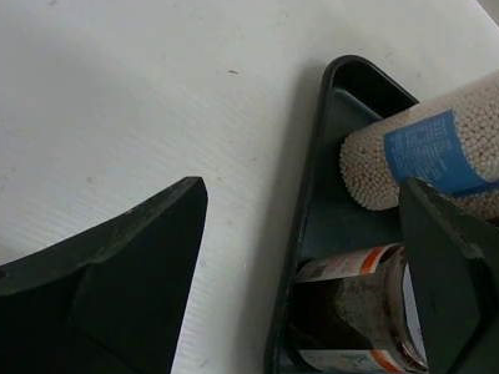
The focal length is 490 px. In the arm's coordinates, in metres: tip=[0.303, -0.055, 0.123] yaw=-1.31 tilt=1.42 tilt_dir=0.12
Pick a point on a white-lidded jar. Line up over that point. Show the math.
White-lidded jar: pixel (357, 308)
Going straight down, the gripper lands at: (137, 252)
Error right in the image ≈ 0.084 m
Error up in the image ≈ -0.021 m
Image right, in the arm's axes = (cos(yaw), sin(yaw)) = (cos(-1.31), sin(-1.31)) = (0.258, -0.966)
Image up, in the arm's axes = (-sin(yaw), cos(yaw)) = (0.966, 0.258)
Move = error right · image right + error up · image up = 0.084 · (0.258, -0.966) + (-0.021) · (0.966, 0.258) = (0.001, -0.087) m
Target = tip + move = (0.303, -0.055) + (0.001, -0.087) = (0.304, -0.142) m
Length of the move = √(0.001² + (-0.087)²) = 0.087 m
Lined up to begin with (within 0.02 m)? 0.087 ≥ 0.02, so no
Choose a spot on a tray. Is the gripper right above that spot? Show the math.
Tray: pixel (344, 84)
Going straight down, the gripper lands at: (137, 252)
Error right in the image ≈ 0.127 m
Error up in the image ≈ 0.142 m
Image right, in the arm's axes = (cos(yaw), sin(yaw)) = (cos(-1.31), sin(-1.31)) = (0.258, -0.966)
Image up, in the arm's axes = (-sin(yaw), cos(yaw)) = (0.966, 0.258)
Move = error right · image right + error up · image up = 0.127 · (0.258, -0.966) + 0.142 · (0.966, 0.258) = (0.170, -0.086) m
Target = tip + move = (0.303, -0.055) + (0.170, -0.086) = (0.473, -0.141) m
Length of the move = √(0.170² + (-0.086)²) = 0.191 m
Lined up (within 0.02 m)? 0.191 ≥ 0.02, so no
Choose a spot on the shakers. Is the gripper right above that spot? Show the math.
Shakers: pixel (463, 146)
Going straight down, the gripper lands at: (137, 252)
Error right in the image ≈ 0.128 m
Error up in the image ≈ 0.062 m
Image right, in the arm's axes = (cos(yaw), sin(yaw)) = (cos(-1.31), sin(-1.31)) = (0.258, -0.966)
Image up, in the arm's axes = (-sin(yaw), cos(yaw)) = (0.966, 0.258)
Move = error right · image right + error up · image up = 0.128 · (0.258, -0.966) + 0.062 · (0.966, 0.258) = (0.093, -0.108) m
Target = tip + move = (0.303, -0.055) + (0.093, -0.108) = (0.396, -0.163) m
Length of the move = √(0.093² + (-0.108)²) = 0.143 m
Lined up (within 0.02 m)? 0.143 ≥ 0.02, so no
